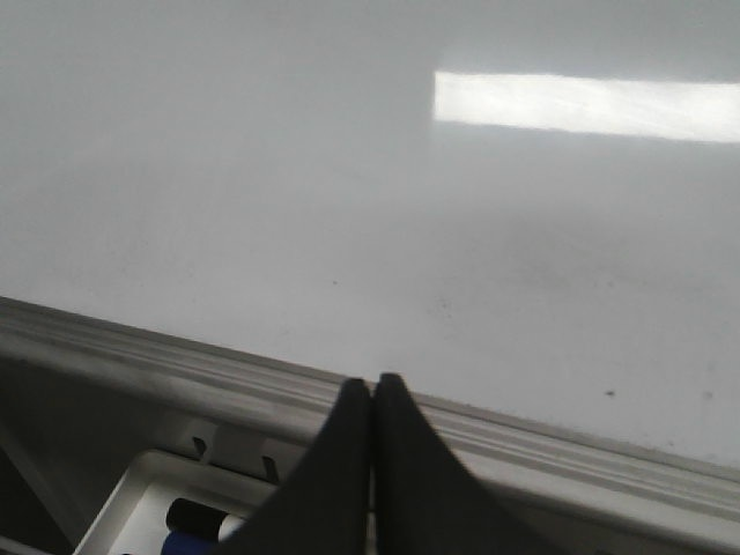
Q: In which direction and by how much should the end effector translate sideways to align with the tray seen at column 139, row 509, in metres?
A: I need to move sideways to line up with the tray seen at column 139, row 509, and the move is 0.122 m to the left.
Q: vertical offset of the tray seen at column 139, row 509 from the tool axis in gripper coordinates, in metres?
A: In the gripper frame, the vertical correction needed to align with the tray seen at column 139, row 509 is 0.153 m down.
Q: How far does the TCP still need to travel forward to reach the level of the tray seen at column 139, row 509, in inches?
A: Only counting the approach direction, the tray seen at column 139, row 509 is forward of the fingertip plane by 5.4 in.
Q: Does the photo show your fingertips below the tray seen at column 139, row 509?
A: No.
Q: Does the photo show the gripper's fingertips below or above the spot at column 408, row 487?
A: The gripper's fingertips appear above the spot at column 408, row 487 in the photo.
